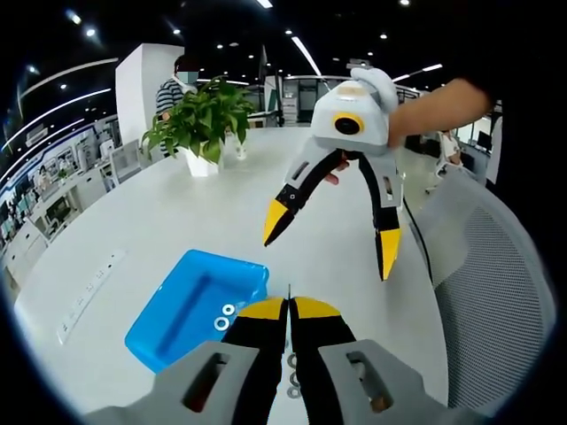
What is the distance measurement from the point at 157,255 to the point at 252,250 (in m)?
0.192

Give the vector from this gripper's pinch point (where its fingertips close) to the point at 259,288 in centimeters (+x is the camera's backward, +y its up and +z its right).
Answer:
(-7.1, -2.2, -3.4)

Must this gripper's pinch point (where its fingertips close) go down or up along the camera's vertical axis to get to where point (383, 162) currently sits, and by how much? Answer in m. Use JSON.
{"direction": "up", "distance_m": 0.111}

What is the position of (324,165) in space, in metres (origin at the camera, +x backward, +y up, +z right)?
(-0.200, 0.053, 0.041)

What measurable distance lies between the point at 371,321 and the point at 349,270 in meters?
0.090

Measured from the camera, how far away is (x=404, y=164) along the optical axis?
3299 millimetres

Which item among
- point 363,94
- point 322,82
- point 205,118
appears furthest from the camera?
point 322,82

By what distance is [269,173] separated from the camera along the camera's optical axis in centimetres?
59.6

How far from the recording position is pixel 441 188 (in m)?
0.282

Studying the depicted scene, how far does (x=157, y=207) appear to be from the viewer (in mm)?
446

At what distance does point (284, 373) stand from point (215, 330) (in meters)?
0.096

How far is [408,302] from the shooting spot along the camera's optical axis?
0.654 ft

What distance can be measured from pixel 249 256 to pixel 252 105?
0.521 meters

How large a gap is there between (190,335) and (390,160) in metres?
0.305

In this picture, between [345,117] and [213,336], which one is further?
[213,336]

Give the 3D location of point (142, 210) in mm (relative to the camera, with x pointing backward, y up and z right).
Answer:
(-437, 8, -434)

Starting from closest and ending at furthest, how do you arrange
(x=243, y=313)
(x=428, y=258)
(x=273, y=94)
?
(x=243, y=313) < (x=428, y=258) < (x=273, y=94)

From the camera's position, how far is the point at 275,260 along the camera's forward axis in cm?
28.7

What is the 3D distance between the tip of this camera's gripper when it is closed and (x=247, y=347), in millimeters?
65

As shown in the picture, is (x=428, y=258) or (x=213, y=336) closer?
(x=213, y=336)

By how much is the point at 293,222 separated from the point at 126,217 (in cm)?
49.6

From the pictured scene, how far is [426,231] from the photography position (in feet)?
1.014

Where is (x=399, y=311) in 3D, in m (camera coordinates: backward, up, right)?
(-0.192, -0.131, 0.149)

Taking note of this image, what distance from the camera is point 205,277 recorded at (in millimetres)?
246

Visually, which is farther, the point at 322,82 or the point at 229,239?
the point at 322,82

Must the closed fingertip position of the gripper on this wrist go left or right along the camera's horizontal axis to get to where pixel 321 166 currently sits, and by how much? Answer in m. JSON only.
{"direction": "right", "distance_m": 0.034}

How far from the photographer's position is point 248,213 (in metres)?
0.404
